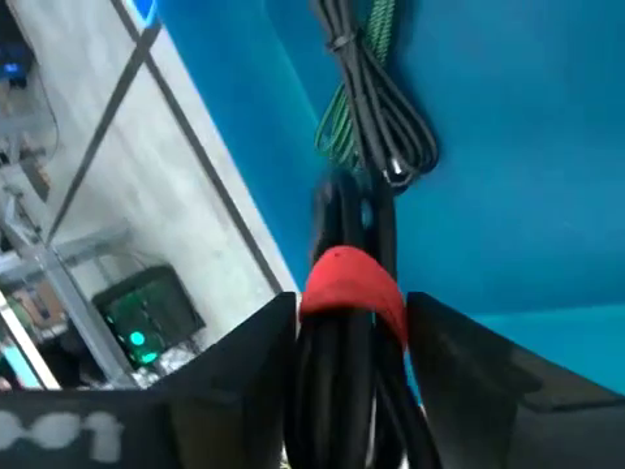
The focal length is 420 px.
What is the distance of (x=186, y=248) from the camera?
2.28 metres

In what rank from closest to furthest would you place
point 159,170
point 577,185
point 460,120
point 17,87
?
point 577,185, point 460,120, point 159,170, point 17,87

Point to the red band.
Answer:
(353, 276)

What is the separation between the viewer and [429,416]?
90 mm

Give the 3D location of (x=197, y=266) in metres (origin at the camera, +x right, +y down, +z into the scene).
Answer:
(-0.624, 0.174, 2.291)

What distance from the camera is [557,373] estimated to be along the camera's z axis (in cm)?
6.4

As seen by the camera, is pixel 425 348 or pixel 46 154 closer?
pixel 425 348

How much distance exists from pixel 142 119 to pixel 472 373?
2.19 m

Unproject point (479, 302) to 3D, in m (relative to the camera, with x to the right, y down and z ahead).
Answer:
(0.095, 0.039, 0.237)

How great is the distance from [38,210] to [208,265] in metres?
2.19

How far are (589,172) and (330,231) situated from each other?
13.3 cm

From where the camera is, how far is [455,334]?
79mm

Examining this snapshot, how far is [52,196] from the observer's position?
11.086 feet

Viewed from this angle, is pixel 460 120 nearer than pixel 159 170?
Yes

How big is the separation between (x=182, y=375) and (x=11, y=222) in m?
4.27

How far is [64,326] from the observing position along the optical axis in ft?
8.48

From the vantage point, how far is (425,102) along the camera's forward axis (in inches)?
8.34

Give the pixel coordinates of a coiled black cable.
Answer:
[386, 119]

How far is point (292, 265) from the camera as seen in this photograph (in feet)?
0.79
